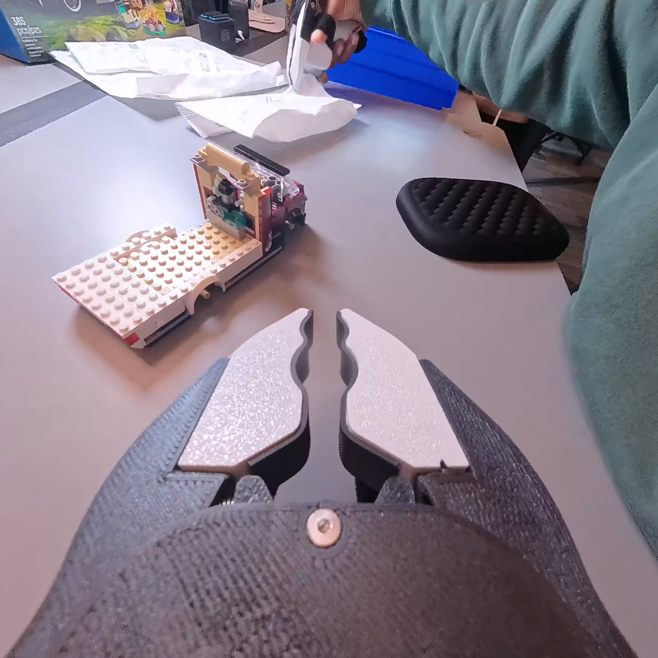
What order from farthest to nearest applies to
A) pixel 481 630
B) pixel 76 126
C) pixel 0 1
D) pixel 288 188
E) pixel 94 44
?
pixel 94 44, pixel 0 1, pixel 76 126, pixel 288 188, pixel 481 630

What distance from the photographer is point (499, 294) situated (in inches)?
10.35

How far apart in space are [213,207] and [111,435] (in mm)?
163

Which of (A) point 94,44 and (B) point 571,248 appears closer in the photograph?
(A) point 94,44

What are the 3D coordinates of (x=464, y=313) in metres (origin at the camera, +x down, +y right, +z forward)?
(-0.013, 0.115, 0.241)

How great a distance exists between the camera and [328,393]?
180 mm

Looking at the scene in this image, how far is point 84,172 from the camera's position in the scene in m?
0.267

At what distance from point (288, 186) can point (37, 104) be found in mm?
341

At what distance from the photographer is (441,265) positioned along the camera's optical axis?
0.273m

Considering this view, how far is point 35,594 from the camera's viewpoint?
110 mm

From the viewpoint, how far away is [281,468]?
7.0 cm

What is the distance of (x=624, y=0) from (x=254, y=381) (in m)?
0.459

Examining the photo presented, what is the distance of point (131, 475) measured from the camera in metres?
0.061

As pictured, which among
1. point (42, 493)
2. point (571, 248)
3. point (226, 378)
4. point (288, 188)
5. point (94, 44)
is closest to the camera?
point (226, 378)

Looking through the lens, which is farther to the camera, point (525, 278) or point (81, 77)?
point (81, 77)

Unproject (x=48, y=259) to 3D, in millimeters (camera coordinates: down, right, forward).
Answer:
(-51, -201, 204)

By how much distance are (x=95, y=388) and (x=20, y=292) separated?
9.4 cm

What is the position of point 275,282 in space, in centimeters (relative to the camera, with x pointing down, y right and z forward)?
(-3.7, -4.2, 22.7)

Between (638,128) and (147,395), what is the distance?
39.4 cm

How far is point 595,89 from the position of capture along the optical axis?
0.299 m

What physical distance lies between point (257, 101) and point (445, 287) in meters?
0.327

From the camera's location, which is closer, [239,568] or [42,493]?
[239,568]

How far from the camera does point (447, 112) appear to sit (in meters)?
0.544
